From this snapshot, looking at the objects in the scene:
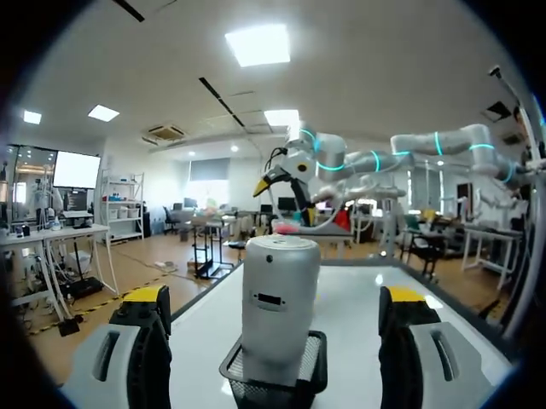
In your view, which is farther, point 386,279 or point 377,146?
point 377,146

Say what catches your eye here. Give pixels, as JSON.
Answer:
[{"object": "probe", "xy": [280, 298]}, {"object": "holder", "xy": [273, 388]}]

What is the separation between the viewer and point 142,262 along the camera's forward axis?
7.339 feet

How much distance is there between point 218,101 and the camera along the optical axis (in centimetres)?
243.5

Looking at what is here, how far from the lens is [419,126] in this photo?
8.006ft

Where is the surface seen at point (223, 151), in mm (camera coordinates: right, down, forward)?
(-1500, -1653, 4673)

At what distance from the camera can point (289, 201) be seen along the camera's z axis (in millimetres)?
4728

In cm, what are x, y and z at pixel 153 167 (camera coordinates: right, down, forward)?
(-360.8, -126.3, 425.5)

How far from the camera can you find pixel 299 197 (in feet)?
1.538

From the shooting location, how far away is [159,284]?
5.671 feet

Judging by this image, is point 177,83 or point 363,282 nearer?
point 363,282

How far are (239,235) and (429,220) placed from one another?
452.4 cm

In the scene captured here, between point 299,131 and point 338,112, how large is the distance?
2798 millimetres

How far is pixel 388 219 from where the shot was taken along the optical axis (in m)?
1.972

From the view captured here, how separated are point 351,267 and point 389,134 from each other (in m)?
3.840

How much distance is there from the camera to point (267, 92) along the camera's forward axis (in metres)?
2.254

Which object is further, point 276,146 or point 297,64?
point 276,146

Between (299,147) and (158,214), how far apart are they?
5408 millimetres
